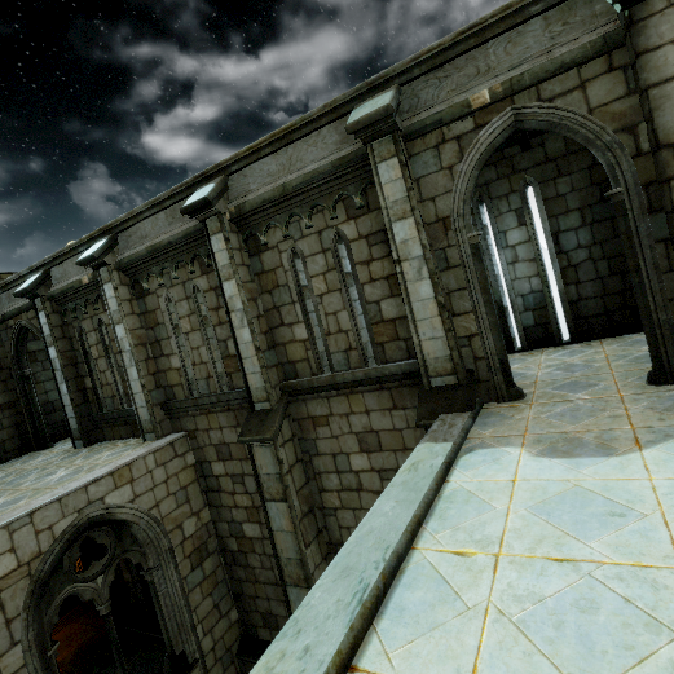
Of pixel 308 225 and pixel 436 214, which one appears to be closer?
pixel 436 214

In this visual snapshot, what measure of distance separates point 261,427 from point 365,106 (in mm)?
5808

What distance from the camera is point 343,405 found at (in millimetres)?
7784

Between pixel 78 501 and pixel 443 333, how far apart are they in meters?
7.25

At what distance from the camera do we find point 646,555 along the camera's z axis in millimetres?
2640

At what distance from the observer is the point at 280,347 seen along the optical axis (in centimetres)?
831

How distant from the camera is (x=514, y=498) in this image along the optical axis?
3.65 m

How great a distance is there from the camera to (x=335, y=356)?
25.3ft

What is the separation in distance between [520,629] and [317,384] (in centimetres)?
565

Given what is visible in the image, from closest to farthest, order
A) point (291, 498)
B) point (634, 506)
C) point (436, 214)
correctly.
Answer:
point (634, 506) → point (436, 214) → point (291, 498)

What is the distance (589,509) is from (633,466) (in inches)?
30.4

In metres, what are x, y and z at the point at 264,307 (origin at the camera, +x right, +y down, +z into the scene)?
(-1.44, -0.62, 8.30)

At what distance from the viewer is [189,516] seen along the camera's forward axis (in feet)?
32.2

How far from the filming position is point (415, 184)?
242 inches

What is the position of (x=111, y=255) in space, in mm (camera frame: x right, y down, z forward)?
(-5268, -1942, 9782)

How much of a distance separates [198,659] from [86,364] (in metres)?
7.67

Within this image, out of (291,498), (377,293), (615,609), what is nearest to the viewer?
(615,609)

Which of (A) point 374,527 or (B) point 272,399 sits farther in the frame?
(B) point 272,399

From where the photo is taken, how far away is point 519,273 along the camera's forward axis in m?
8.66

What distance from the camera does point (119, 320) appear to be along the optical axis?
996 centimetres

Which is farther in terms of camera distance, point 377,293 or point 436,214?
point 377,293

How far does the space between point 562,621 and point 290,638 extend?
5.28 feet

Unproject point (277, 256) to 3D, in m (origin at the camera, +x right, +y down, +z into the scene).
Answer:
(-1.13, -1.56, 7.91)
